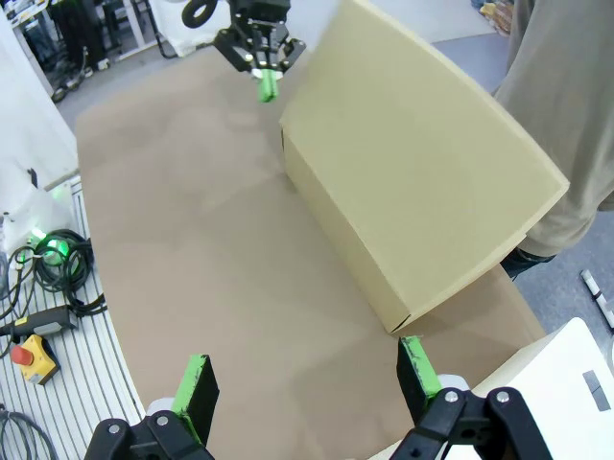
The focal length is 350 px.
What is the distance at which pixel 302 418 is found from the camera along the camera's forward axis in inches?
16.59

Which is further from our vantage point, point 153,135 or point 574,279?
point 574,279

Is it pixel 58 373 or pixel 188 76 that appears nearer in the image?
pixel 58 373

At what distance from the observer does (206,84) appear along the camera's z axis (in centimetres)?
75.4

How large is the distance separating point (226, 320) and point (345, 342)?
176mm

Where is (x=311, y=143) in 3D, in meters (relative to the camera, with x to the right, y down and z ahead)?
(0.012, -0.125, 0.434)

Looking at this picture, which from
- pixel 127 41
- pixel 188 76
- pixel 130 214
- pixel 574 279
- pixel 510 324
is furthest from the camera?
pixel 127 41

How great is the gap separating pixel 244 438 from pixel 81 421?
340mm

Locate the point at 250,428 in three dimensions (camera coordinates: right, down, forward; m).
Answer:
(-0.069, 0.255, 0.425)

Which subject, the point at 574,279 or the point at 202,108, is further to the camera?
the point at 574,279

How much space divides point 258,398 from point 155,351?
0.589 ft

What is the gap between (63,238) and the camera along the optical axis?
0.62 meters

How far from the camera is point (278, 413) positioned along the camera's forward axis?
429mm

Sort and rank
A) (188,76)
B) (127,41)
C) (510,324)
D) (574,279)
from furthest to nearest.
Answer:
1. (127,41)
2. (574,279)
3. (188,76)
4. (510,324)

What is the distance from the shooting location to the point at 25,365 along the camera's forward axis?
1.581 ft

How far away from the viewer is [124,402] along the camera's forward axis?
0.51m

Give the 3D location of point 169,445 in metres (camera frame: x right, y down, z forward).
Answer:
(-0.036, 0.055, 0.079)

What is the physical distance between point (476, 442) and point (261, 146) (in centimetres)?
60.9

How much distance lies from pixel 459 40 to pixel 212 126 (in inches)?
83.15

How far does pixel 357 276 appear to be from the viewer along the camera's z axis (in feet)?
1.57

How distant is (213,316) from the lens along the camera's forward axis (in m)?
0.50

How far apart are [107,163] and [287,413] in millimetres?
646

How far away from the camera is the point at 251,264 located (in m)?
0.53
